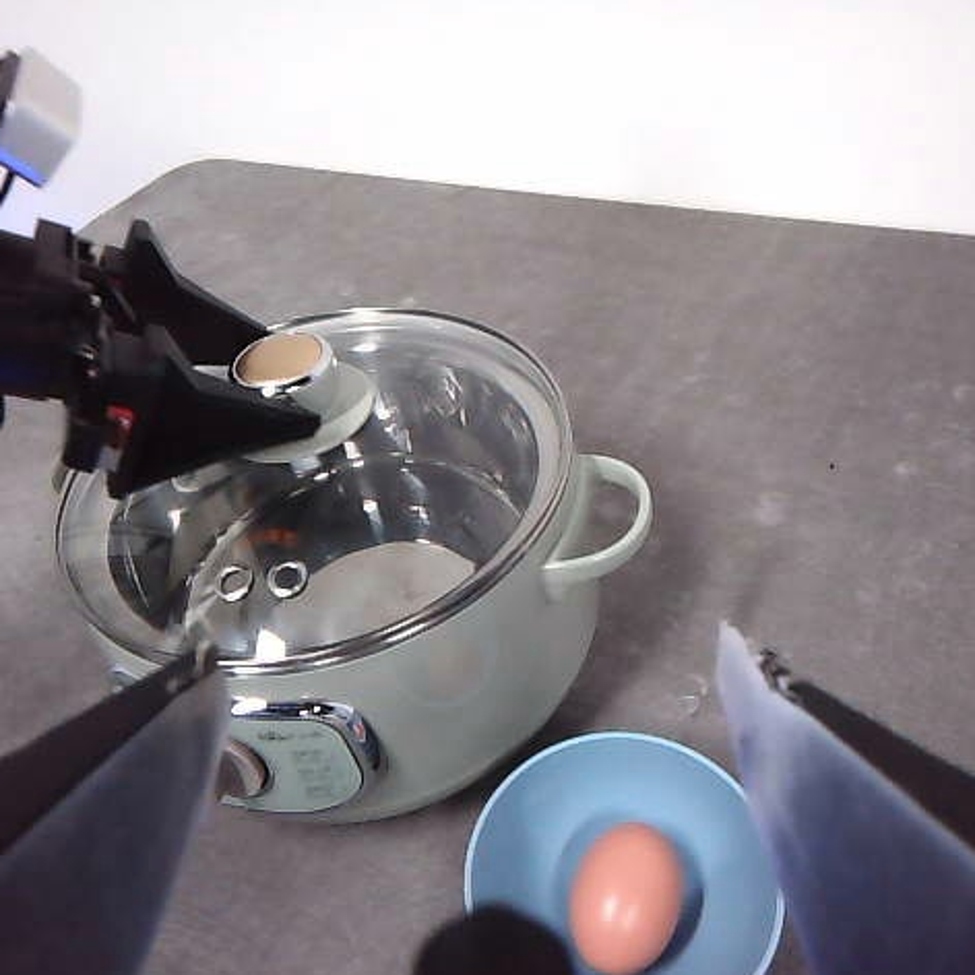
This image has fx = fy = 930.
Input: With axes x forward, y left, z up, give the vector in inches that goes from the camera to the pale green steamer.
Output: (15.0, -0.6, -2.2)
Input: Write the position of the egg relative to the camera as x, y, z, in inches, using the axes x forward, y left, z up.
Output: (14.3, -2.2, -6.3)
